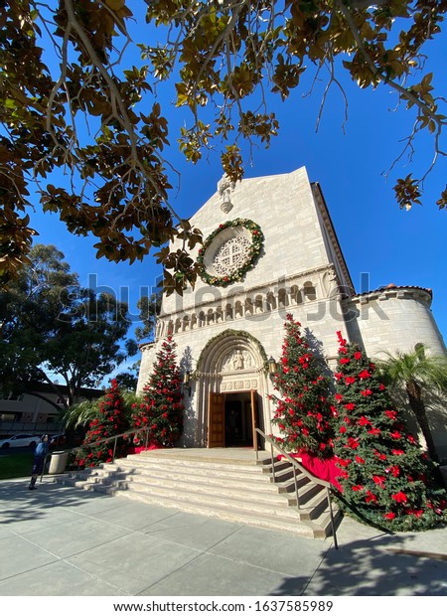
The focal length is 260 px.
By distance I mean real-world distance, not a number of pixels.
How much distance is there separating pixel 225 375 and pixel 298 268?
5568 millimetres

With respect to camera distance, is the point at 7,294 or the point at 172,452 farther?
the point at 7,294

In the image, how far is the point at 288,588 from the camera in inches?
109

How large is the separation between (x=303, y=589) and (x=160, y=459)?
629 cm

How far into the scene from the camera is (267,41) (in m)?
3.00

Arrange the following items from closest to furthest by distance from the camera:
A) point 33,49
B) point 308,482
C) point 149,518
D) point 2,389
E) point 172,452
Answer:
1. point 33,49
2. point 149,518
3. point 308,482
4. point 172,452
5. point 2,389

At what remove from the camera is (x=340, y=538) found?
14.2 ft

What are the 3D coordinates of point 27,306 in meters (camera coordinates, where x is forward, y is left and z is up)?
(20.42, 15.48, 0.12)

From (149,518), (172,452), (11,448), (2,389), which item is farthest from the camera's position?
(11,448)

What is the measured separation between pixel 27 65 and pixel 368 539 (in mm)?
8003

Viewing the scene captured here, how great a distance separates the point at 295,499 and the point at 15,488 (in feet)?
27.6

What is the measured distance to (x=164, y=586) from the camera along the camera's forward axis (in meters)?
2.78

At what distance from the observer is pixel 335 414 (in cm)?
702

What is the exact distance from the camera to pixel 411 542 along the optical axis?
4.14 metres

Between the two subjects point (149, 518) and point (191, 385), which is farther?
point (191, 385)

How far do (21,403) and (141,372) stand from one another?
23.8 meters

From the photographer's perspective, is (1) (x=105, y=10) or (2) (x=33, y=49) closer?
(1) (x=105, y=10)

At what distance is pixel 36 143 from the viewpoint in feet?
9.77

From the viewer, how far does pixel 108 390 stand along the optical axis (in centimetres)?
1127

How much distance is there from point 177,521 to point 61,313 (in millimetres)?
21308

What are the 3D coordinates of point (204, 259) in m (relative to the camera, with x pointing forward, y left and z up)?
(14.35, 1.07, 2.67)

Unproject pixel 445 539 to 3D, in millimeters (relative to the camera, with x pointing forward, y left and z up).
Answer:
(4215, -3616, -3778)

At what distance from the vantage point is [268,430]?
9.27 meters
